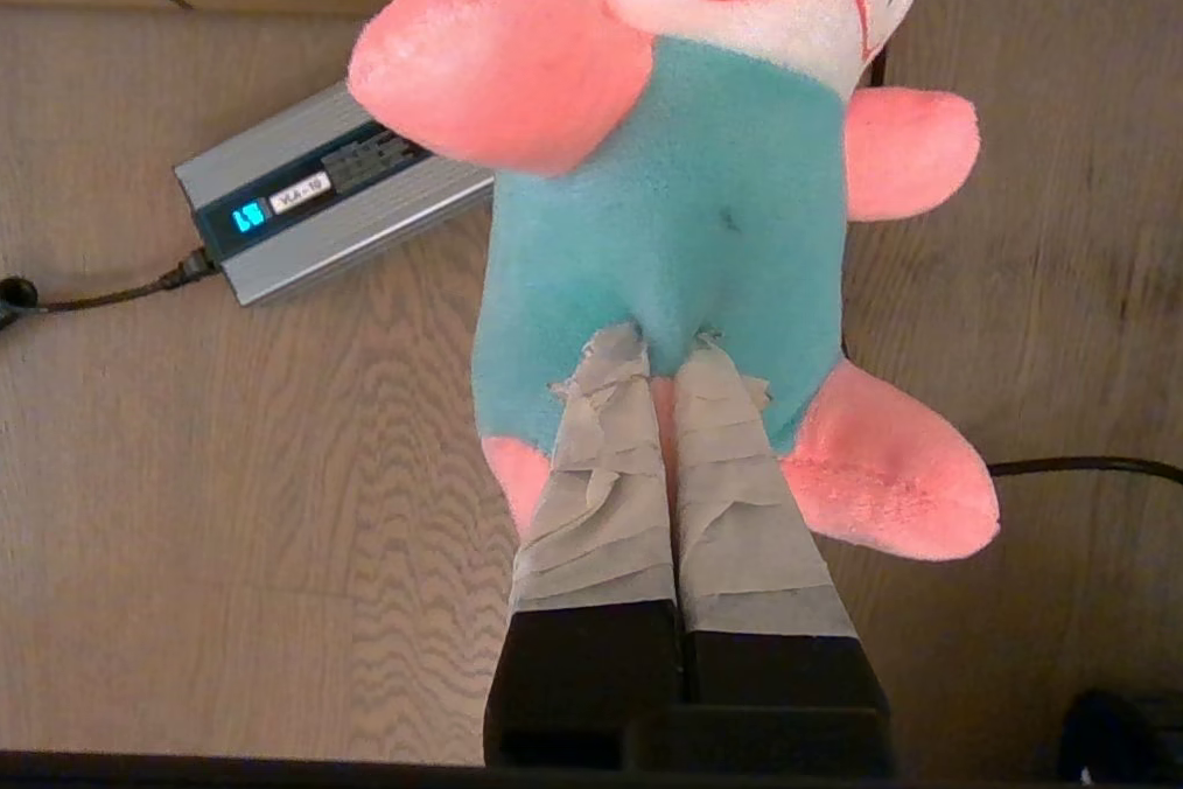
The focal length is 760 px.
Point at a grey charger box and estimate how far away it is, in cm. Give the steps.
Position in the image: (314, 190)
Edge pixels: (297, 105), (371, 256)
Size in the image = √((371 − 297)² + (256 − 105)²) = 168 px
Real size ≈ 10.9 cm
Depth = focal length × real size / size in the image = 760 × 10.9 / 168 = 49.3 cm
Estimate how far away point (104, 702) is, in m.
0.63
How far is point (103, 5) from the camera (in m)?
0.53
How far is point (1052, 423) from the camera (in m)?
0.55
